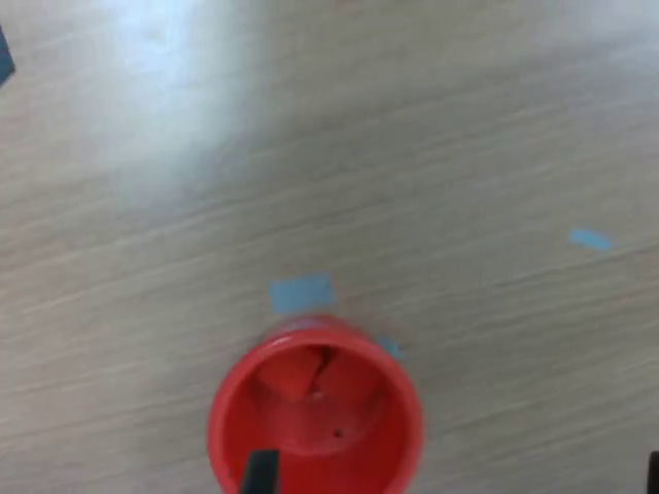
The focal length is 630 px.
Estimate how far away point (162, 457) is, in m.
0.354
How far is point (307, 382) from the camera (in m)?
0.315
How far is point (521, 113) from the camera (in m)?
0.334
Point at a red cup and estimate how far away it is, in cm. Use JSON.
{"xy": [316, 393], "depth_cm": 34.5}
